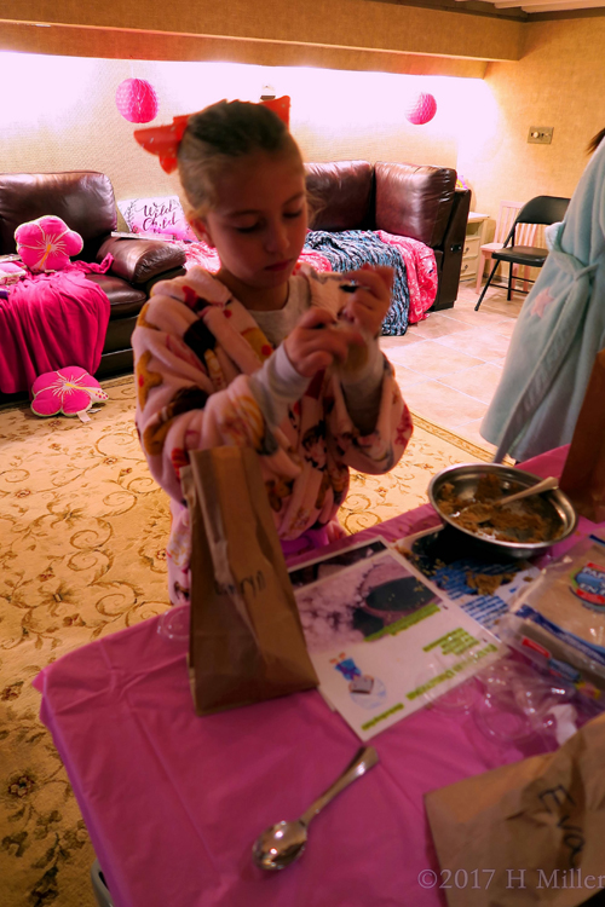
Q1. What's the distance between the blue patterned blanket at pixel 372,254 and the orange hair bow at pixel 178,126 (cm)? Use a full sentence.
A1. The blue patterned blanket at pixel 372,254 and the orange hair bow at pixel 178,126 sit about 276.4 centimeters from each other.

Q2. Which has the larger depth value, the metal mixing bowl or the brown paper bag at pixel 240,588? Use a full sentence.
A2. Depth comparison of the metal mixing bowl and the brown paper bag at pixel 240,588: the farther is the metal mixing bowl.

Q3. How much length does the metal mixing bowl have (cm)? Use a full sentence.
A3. The maximum extent of the metal mixing bowl is roughly 20.0 centimeters.

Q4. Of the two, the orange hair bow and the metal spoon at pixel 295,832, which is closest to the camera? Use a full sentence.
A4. Of the orange hair bow and the metal spoon at pixel 295,832, the shallower in depth is the metal spoon.

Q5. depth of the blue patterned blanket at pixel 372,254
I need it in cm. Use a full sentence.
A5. The photo places the blue patterned blanket at pixel 372,254 at a depth of 343.7 centimeters.

